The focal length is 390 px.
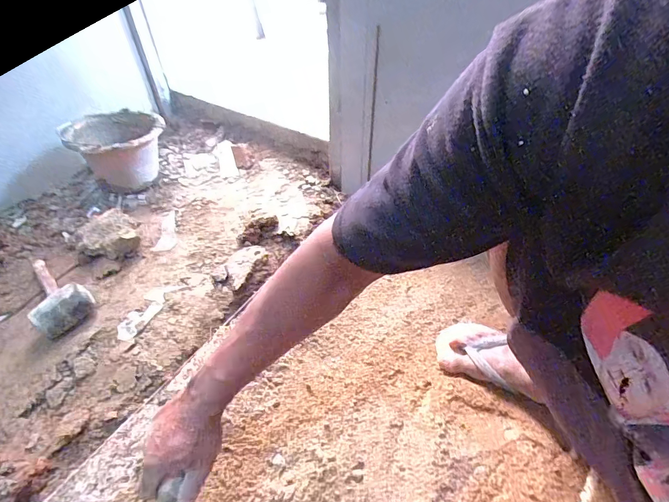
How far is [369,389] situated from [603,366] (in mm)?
453

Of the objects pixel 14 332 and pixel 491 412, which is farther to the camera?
pixel 14 332

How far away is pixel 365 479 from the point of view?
21.96 inches

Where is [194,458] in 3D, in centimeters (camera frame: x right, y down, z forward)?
(-15.3, 22.7, 42.7)

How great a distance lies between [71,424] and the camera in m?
0.655

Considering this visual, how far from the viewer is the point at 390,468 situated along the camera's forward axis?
0.569 m

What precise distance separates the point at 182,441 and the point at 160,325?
1.301ft

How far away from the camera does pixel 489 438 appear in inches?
23.57

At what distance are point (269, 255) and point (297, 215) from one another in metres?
0.160

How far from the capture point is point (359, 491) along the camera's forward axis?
0.547 m

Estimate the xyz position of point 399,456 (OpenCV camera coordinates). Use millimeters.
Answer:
(96, 306, 580)

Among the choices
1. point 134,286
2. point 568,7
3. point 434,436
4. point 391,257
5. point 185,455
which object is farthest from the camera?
point 134,286

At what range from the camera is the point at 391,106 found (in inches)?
33.76

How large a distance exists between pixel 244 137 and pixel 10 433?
0.971 meters

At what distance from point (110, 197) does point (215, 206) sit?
0.308 m

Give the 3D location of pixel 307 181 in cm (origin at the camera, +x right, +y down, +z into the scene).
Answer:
(-7.7, -20.2, 113.1)

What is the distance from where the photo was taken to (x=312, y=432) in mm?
607

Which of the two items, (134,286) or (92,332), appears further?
(134,286)

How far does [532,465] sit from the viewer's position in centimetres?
57.0

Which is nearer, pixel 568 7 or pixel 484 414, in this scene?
pixel 568 7

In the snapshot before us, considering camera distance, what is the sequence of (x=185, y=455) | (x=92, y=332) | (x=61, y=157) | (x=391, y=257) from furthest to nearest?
(x=61, y=157)
(x=92, y=332)
(x=185, y=455)
(x=391, y=257)

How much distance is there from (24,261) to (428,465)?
102.5cm

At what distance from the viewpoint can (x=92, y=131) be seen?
1098 mm
